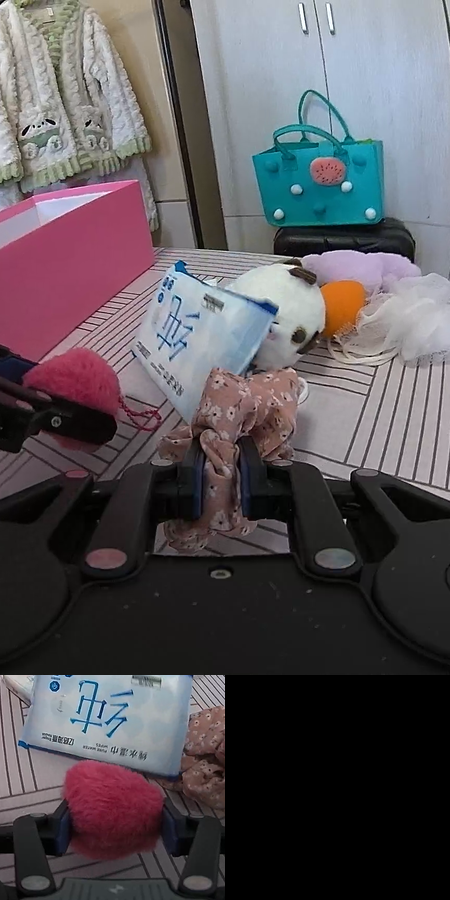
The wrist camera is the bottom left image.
Would you say the point at x=167, y=757 is behind the point at x=108, y=771, depth-wise, from the camera's view? Write 1 for yes and 0 for no. Answer: 1
Which is at a greater distance from the camera, the point at x=18, y=754 or the red pompom at x=113, y=807? Answer: The point at x=18, y=754
Is the gap between the camera and the point at x=78, y=839 smaller than 0.055 m? Write 1 for yes and 0 for no. Answer: 0
If I'm looking through this camera, how far away is the point at x=19, y=728? A rough figure will do. Answer: 0.23 m
What distance is there between the red pompom at x=113, y=807 and the point at x=167, y=757? A rough figure will do. Answer: 0.08 m
Looking at this photo, what's the depth of the point at x=121, y=802? A rough figure will do. Answer: 0.13 m
The point at x=78, y=839 to the point at x=130, y=803, how far? A rough figure will do. Answer: 0.03 m
What is the distance between the camera and the point at x=130, y=803? A rough figure will do. Answer: 0.13 m
